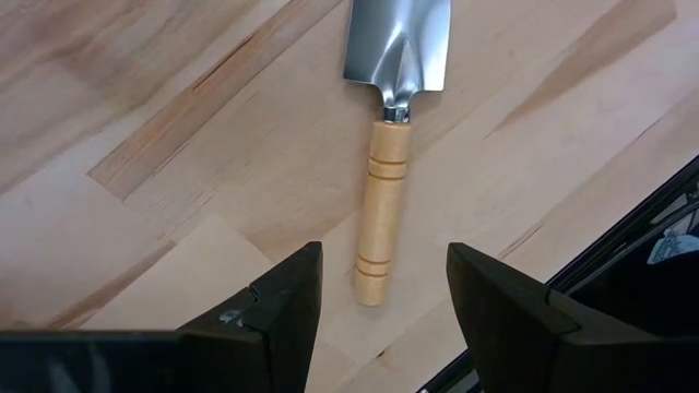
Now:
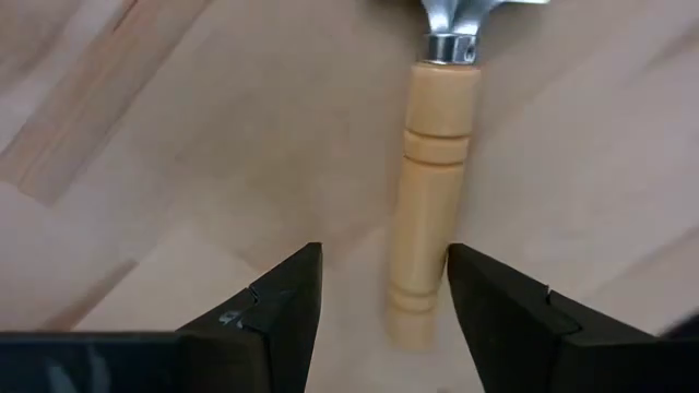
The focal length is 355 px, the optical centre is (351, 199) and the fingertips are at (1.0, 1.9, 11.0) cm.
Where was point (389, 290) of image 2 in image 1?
[355, 259]
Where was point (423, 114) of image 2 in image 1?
[381, 150]
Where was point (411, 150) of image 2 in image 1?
[373, 170]
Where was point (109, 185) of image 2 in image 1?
[168, 186]
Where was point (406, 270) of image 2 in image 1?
[370, 246]
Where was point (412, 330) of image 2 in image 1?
[373, 289]
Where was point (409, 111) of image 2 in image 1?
[371, 148]
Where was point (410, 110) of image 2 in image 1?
[372, 148]
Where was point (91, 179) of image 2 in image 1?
[156, 182]
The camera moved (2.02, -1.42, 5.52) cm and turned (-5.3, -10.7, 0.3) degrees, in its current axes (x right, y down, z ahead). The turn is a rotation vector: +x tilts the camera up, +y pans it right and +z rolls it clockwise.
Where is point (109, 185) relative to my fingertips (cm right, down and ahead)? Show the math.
Same point in image 1: (168, 186)
Lens distortion: small
With the camera's turn undone = (168, 186) rotated by (5.3, 10.7, -0.3) degrees = (244, 156)
Parallax in x = 244 − 109 = 135 px
Pixels from centre = 244 − 351 = -107 px
Depth = (focal length × move right − pixels from centre × move ahead) / parallax = (355 × 2.02 − (-107) × 5.52) / 135 = (717.1 − (-590.64)) / 135 = 1307.74 / 135 = 9.7 cm
Right of the camera = (x − centre x) × depth / focal length = (109 − 351) × 9.7 / 355 = -6.6 cm
Down from the camera = (y − centre y) × depth / focal length = (185 − 199) × 9.7 / 355 = -0.4 cm
From the fingertips = (right, down, depth) − fingertips = (-6.6, -0.4, 9.7) − (1.0, 1.9, 11.0) = (-7.6, -2.3, -1.3) cm
Between the fingers? no
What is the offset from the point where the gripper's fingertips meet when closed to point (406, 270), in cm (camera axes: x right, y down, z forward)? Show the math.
Same point in image 1: (370, 246)
Lens distortion: small
With the camera's turn undone = (370, 246) rotated by (5.3, 10.7, -0.3) degrees = (438, 213)
Parallax in y = 213 − 270 = -57 px
Pixels from centre = 213 − 199 = 14 px
Depth = (focal length × move down − pixels from centre × move ahead) / parallax = (355 × (-1.42) − 14 × 5.52) / (-57) = (-504.1 − 77.28) / (-57) = -581.38 / (-57) = 10.2 cm
Right of the camera = (x − centre x) × depth / focal length = (406 − 351) × 10.2 / 355 = 1.6 cm
Down from the camera = (y − centre y) × depth / focal length = (270 − 199) × 10.2 / 355 = 2.0 cm
From the fingertips = (right, down, depth) − fingertips = (1.6, 2.0, 10.2) − (1.0, 1.9, 11.0) = (0.6, 0.1, -0.8) cm
Between the fingers? yes
